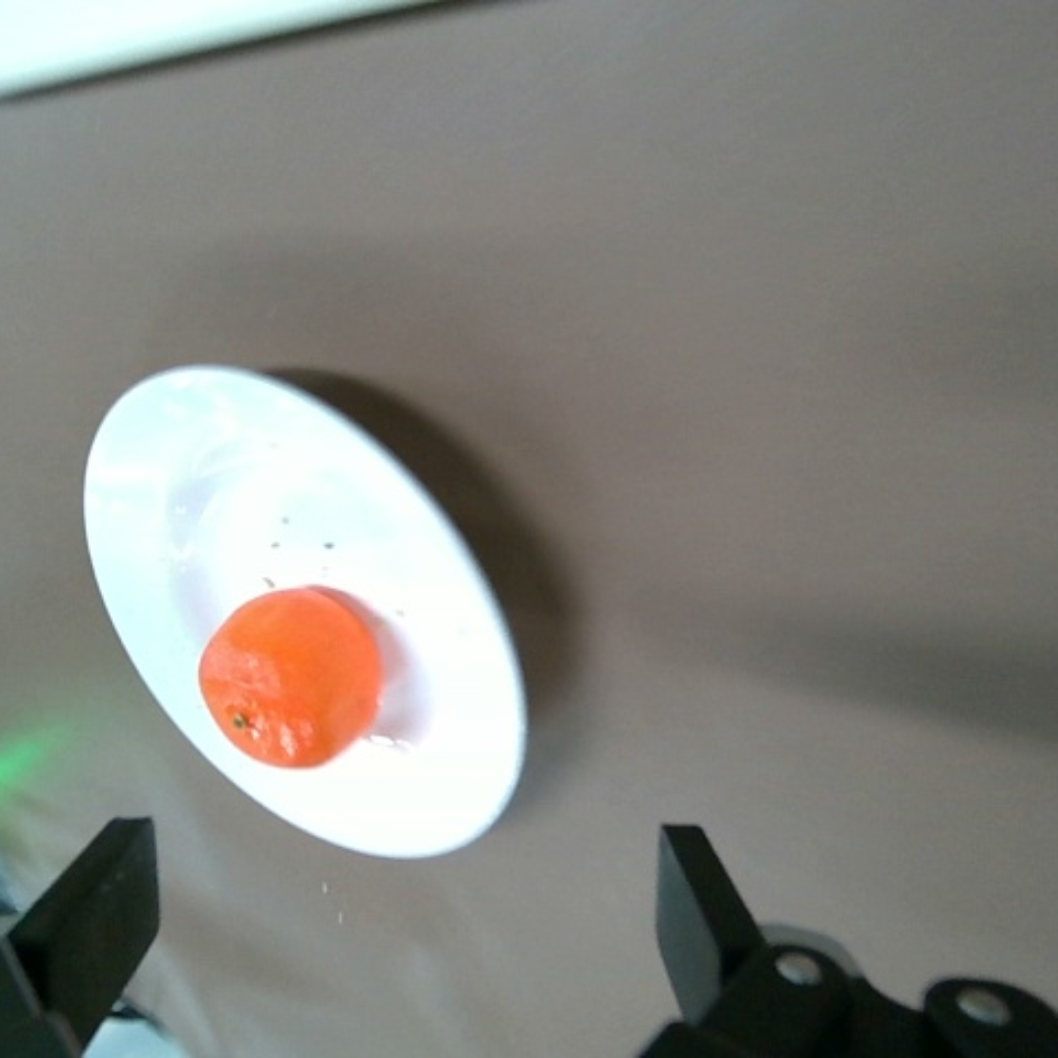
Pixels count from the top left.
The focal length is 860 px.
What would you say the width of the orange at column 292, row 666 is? 7.0 centimetres
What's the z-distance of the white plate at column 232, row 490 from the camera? 35.5 centimetres
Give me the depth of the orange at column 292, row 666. 32.1 centimetres
